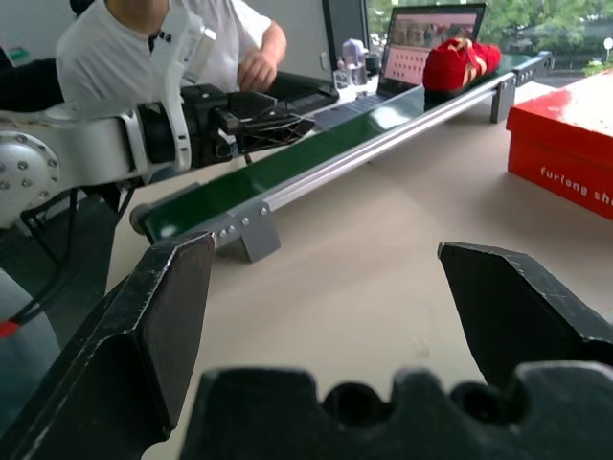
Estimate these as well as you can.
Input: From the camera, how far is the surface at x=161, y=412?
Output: about 6.7 cm
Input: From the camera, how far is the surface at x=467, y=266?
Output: about 9.1 cm
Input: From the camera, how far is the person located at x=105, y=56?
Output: about 88.0 cm
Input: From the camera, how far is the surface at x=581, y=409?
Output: about 4.6 cm
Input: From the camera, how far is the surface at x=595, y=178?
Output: about 36.2 cm
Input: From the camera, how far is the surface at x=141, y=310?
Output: about 6.2 cm
